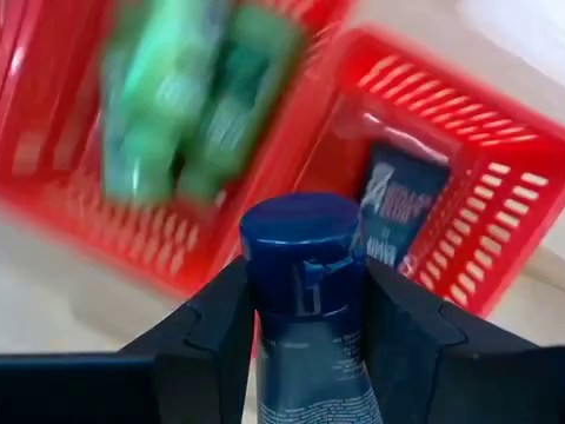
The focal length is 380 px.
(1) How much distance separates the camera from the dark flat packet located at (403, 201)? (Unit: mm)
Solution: 204 millimetres
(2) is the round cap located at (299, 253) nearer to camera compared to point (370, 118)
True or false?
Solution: true
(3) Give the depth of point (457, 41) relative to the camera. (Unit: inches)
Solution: 7.7 inches
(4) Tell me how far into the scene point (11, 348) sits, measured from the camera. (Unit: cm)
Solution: 24.8 centimetres
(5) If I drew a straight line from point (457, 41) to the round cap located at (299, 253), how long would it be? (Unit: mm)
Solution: 175 millimetres
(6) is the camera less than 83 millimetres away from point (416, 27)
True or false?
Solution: false
